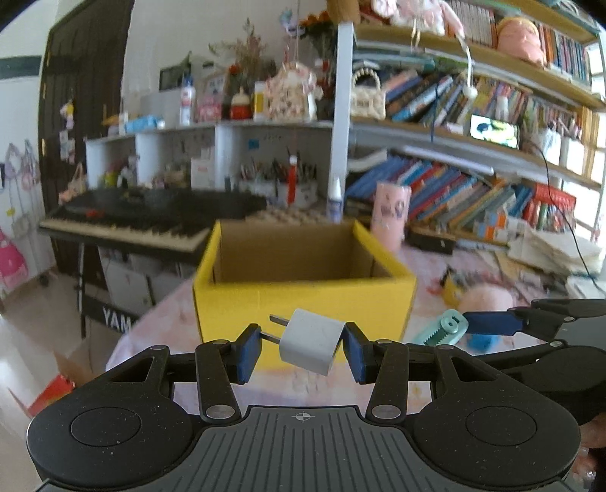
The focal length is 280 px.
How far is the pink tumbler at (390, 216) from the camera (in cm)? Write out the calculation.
Physical size ≈ 8.2 cm
Endpoints: (372, 214), (406, 219)
Size in the image = √((406 - 372)² + (219 - 214)²) = 34 px
Depth = focal length × physical size / size in the image = 280 × 8.2 / 34 = 67.5 cm
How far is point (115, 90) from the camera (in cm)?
106.3
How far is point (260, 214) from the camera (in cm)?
74.3
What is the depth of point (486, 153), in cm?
73.4
